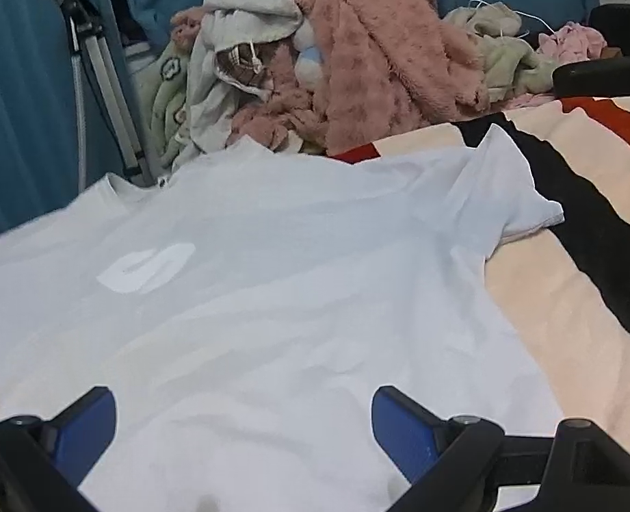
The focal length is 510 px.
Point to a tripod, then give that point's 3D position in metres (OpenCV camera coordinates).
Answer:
(100, 69), at (-0.569, -0.517, 1.227)

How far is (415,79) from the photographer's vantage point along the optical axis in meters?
1.05

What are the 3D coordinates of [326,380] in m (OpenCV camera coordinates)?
(0.008, 0.074, 0.295)

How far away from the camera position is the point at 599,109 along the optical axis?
0.64m

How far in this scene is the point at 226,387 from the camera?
0.29 m

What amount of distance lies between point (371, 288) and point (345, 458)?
0.15m

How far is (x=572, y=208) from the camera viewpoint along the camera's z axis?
45.5 centimetres

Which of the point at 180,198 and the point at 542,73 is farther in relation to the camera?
the point at 542,73

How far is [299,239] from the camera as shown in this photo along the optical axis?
0.45m

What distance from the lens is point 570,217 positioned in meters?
0.45

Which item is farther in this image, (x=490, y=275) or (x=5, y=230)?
(x=5, y=230)

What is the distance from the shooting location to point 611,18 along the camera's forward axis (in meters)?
1.46

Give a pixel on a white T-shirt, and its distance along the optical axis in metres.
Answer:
(237, 302), 0.378 metres

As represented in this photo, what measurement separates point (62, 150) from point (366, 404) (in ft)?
5.07

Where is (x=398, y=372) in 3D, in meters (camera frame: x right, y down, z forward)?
(0.051, 0.069, 0.295)

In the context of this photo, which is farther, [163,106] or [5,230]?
[5,230]

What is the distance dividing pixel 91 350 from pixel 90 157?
1.22 metres

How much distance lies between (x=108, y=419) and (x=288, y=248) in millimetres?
329

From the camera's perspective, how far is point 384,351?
1.027 feet
